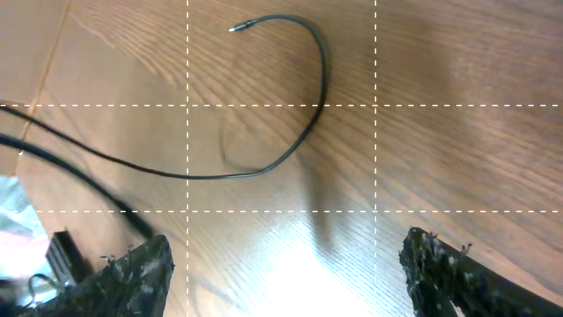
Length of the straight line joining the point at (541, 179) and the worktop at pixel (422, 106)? 100 mm
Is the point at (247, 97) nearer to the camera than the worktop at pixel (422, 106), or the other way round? The worktop at pixel (422, 106)
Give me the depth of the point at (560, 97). 206 mm
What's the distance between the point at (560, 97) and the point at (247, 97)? 291 mm
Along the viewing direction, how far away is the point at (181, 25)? 447 mm
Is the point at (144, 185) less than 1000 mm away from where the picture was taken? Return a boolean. True
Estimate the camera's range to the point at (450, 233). 234 mm
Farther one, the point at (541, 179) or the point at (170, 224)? The point at (170, 224)
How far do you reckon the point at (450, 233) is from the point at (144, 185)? 424 mm
